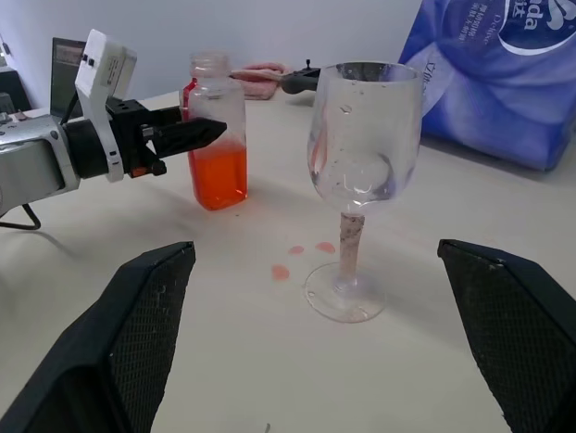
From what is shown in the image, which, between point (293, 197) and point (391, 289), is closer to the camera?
point (391, 289)

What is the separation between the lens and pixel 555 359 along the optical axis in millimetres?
62

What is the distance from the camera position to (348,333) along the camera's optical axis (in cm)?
27.3

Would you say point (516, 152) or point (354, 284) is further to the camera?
point (516, 152)

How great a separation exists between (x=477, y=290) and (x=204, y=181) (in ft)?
1.124

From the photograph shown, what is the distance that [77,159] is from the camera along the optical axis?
317 mm

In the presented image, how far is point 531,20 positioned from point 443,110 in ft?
0.469

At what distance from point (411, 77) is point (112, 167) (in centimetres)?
26.2

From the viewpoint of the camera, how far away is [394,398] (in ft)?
0.755

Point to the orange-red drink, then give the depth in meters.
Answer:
(219,177), 0.401 meters

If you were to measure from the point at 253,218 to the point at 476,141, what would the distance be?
327 millimetres

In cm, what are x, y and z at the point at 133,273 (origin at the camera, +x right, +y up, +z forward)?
(-3.2, -1.2, 7.5)

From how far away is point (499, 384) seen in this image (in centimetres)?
7.7

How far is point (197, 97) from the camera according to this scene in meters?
0.347

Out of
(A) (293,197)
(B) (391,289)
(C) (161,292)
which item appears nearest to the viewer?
(C) (161,292)

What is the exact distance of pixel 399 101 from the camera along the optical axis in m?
0.210

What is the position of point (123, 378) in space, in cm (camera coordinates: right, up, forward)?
(-2.8, -2.8, 6.1)

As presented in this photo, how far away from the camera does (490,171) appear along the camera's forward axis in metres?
0.496
